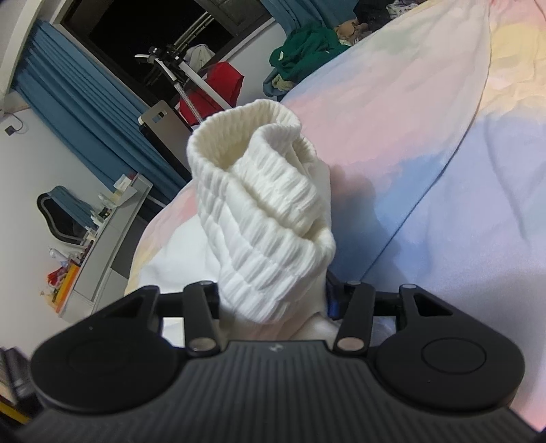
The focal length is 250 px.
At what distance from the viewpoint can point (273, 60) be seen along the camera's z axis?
49.32 inches

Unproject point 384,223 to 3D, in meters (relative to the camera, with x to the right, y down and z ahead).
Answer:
(0.090, 0.008, 0.206)

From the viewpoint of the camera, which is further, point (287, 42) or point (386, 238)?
point (287, 42)

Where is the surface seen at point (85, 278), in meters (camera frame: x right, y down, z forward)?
(-1.147, 0.389, 1.160)

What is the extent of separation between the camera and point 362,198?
0.786 ft

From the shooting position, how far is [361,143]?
28.8 centimetres

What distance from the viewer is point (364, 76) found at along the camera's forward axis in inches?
14.45

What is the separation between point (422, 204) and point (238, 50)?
5.567 ft

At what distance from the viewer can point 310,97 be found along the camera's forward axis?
44.7 cm

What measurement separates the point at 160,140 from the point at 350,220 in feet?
3.530

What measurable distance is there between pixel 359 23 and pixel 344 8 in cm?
23.9

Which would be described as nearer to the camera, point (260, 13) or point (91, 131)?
point (260, 13)

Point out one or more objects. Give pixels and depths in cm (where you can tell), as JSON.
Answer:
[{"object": "grey desk", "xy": [102, 246], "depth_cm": 136.9}, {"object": "white garment", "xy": [160, 258]}]

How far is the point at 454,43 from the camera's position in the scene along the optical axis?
0.844 feet

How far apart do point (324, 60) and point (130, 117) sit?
5.080 feet

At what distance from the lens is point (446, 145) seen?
199mm

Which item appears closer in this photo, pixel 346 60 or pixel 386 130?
pixel 386 130

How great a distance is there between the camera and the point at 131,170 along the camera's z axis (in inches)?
79.19
